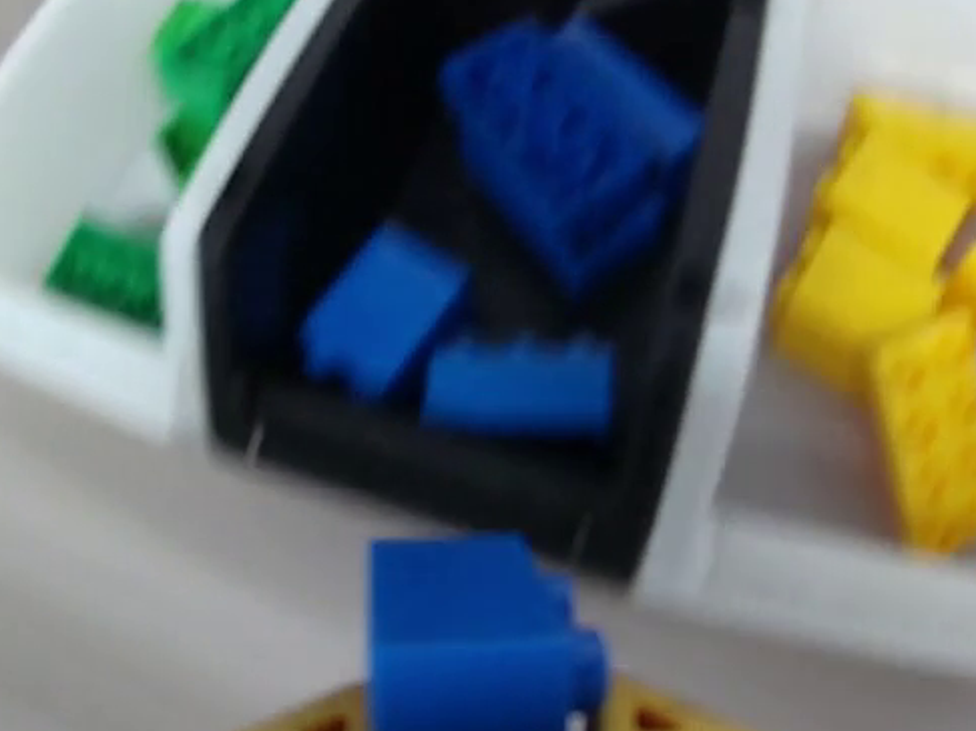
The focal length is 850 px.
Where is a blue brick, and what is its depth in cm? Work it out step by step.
Position in the image: (519, 386)
Endpoints: (424, 388), (613, 388)
Size in pixels = 613 - 424 = 189 px
Actual size ~ 4.9 cm
Depth = focal length * actual size / size in pixels = 850 * 4.9 / 189 = 22.0 cm
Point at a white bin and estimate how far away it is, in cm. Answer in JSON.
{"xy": [67, 111], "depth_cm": 27.8}
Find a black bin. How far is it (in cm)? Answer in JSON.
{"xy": [352, 149], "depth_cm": 24.7}
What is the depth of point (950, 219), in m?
0.218
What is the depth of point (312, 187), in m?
0.230
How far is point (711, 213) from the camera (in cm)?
18.1
